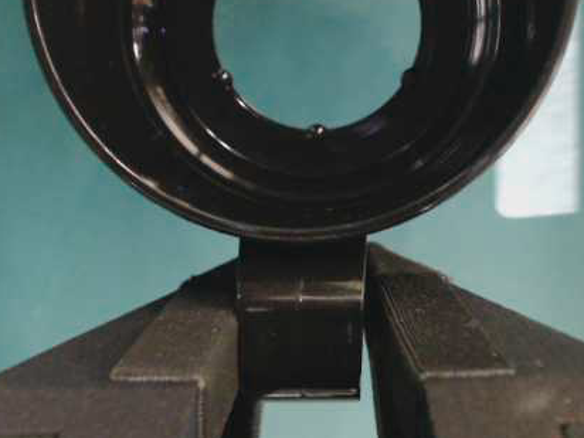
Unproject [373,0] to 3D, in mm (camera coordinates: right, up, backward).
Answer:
(19, 50, -208)

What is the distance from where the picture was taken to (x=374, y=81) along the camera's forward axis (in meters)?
0.21

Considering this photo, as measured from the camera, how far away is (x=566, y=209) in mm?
207

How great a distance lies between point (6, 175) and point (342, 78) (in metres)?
0.09

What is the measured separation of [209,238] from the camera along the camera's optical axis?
0.716ft

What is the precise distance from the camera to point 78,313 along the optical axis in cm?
22.2

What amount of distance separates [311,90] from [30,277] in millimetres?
82

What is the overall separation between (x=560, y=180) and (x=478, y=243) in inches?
0.94

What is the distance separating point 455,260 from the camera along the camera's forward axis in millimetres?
211

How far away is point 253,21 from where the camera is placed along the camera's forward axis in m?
0.21

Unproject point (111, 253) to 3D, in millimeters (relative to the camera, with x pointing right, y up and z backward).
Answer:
(-44, -8, -220)

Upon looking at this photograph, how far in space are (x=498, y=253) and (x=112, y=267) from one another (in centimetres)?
9.2

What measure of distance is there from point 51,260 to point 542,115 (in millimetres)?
122

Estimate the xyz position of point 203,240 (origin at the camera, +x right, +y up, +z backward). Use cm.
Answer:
(-2.1, -0.5, -21.8)

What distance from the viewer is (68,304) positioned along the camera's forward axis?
22.2 centimetres

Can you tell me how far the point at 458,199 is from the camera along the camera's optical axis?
8.28 inches

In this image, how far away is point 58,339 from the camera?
22.3 centimetres
